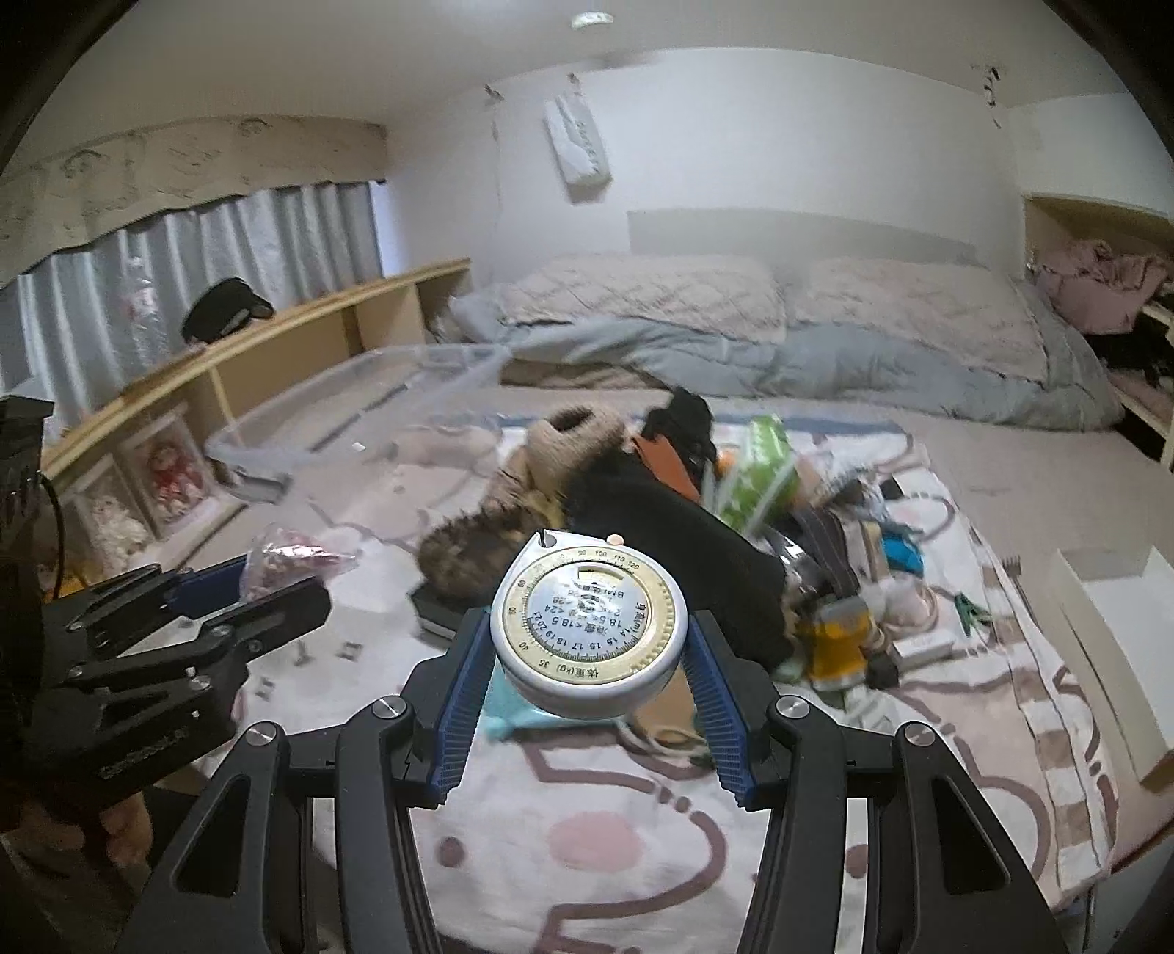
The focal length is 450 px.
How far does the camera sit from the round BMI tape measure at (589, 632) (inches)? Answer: 4.3 in
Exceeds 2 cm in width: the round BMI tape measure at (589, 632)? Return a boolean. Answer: True
